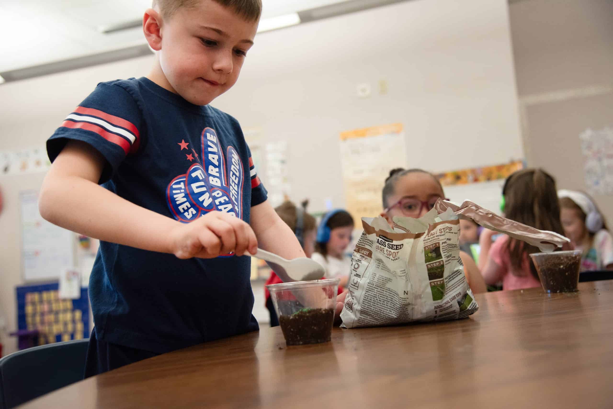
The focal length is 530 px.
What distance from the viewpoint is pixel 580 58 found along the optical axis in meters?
3.76

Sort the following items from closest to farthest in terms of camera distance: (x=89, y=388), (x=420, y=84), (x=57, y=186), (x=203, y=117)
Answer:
(x=89, y=388) < (x=57, y=186) < (x=203, y=117) < (x=420, y=84)

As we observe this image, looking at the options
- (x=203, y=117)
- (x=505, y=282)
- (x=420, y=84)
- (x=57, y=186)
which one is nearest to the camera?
(x=57, y=186)

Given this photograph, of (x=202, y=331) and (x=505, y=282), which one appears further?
(x=505, y=282)

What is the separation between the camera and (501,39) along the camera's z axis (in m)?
3.48

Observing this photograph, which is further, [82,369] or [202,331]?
[82,369]

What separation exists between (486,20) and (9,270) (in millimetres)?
4358

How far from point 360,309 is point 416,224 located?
0.51 ft

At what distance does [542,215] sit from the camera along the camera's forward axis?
6.44ft

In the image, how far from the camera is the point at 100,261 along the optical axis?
87 cm

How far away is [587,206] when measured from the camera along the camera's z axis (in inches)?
116

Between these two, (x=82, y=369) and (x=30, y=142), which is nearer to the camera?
(x=82, y=369)

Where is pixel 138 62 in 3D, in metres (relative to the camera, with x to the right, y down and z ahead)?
(-1.33, -1.12, 4.18)

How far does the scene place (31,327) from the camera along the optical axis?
14.9ft

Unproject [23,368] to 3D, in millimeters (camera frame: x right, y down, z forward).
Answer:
(-494, 287, 922)

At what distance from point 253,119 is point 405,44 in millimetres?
1255

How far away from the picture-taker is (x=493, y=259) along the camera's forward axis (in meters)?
1.99

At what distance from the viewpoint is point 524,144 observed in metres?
3.66

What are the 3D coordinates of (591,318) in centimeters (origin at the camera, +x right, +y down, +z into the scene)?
(36, 14, 66)

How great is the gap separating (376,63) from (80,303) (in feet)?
10.3

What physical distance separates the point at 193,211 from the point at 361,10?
10.5 feet

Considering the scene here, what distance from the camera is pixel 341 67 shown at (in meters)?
3.85

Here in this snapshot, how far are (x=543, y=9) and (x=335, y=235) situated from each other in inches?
88.4
